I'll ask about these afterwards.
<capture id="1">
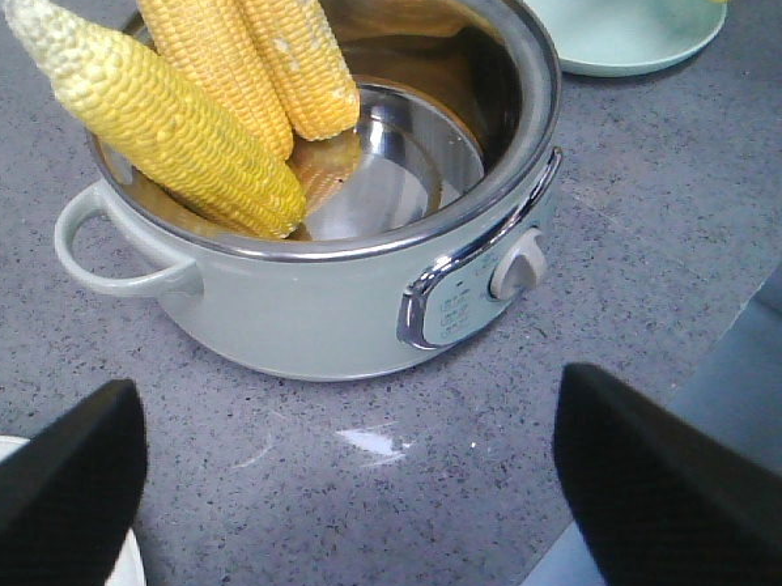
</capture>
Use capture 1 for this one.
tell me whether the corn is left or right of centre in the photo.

left

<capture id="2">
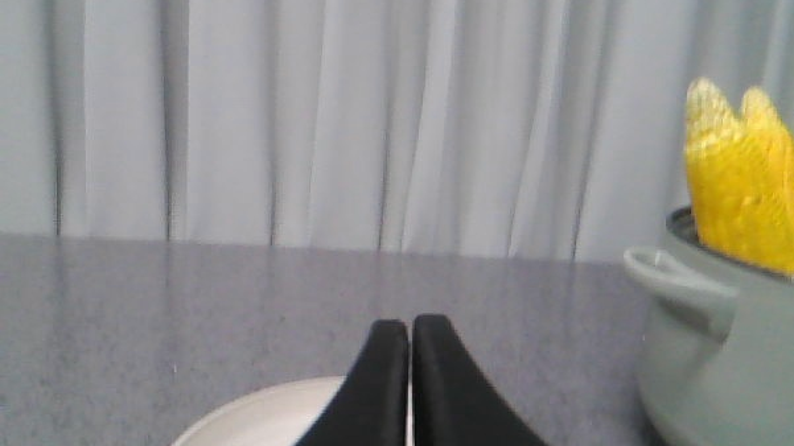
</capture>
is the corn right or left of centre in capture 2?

right

